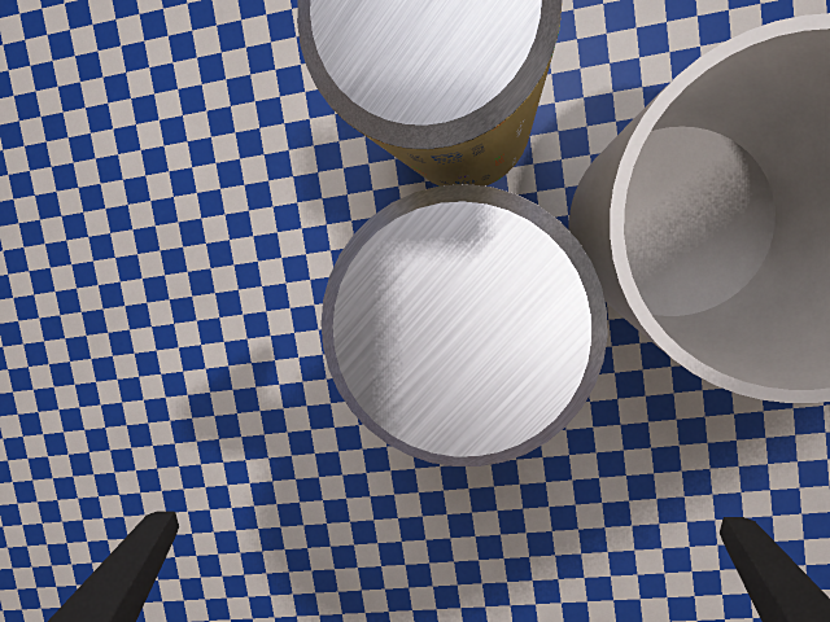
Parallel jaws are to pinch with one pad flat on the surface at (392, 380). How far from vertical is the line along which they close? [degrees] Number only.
0
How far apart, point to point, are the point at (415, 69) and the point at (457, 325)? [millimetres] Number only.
54
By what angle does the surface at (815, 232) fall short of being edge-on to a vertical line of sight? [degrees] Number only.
2
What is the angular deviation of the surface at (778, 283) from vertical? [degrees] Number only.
2
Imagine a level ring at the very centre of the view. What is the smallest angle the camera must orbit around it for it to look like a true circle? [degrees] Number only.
11
